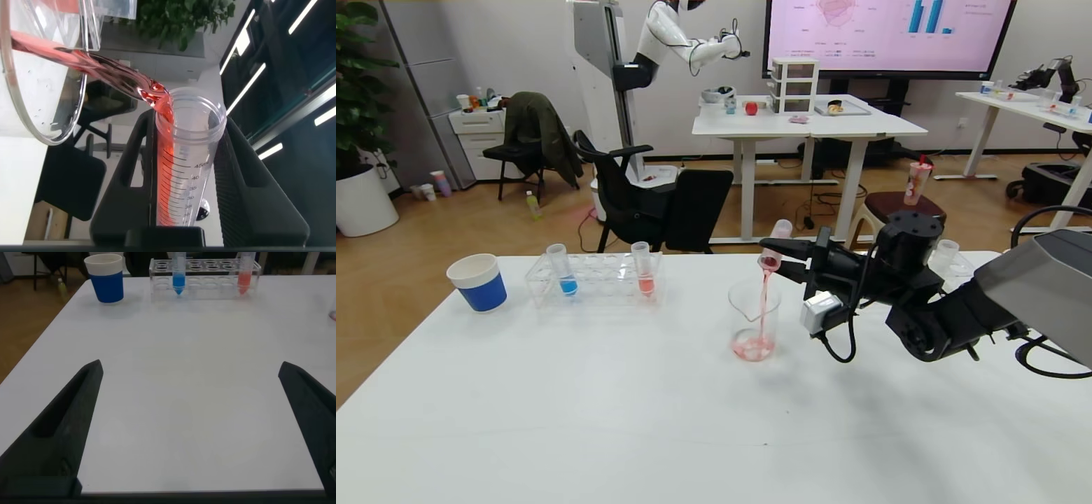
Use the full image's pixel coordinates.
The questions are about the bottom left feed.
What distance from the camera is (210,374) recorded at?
0.33 meters

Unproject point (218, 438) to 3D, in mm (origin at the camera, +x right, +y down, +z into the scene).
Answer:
(57, 67, 253)

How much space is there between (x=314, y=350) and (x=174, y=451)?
11.62 inches

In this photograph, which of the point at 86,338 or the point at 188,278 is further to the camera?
the point at 188,278

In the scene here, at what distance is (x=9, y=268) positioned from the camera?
2.68 meters

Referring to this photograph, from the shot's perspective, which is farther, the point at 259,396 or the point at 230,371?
the point at 230,371

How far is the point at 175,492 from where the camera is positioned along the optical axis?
0.692 ft

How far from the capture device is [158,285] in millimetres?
549

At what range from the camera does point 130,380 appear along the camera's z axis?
12.82 inches

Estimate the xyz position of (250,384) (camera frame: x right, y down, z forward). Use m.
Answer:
(0.116, 0.009, 0.313)

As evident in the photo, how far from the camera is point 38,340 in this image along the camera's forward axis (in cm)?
40.7

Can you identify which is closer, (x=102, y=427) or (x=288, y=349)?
(x=102, y=427)

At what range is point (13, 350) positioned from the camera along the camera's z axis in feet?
5.41

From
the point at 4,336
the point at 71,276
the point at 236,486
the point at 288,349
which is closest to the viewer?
the point at 236,486

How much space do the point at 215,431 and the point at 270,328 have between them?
0.863 feet

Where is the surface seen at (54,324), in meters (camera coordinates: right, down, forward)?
(-0.223, -0.105, 0.447)

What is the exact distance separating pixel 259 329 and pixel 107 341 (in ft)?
0.92

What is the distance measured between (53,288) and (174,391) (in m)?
2.72

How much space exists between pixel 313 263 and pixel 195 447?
1973 mm

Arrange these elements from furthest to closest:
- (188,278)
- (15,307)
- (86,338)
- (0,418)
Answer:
1. (15,307)
2. (188,278)
3. (86,338)
4. (0,418)

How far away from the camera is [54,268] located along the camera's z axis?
2.58m

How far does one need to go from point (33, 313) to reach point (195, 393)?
2.27 m

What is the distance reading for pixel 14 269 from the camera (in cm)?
271.1
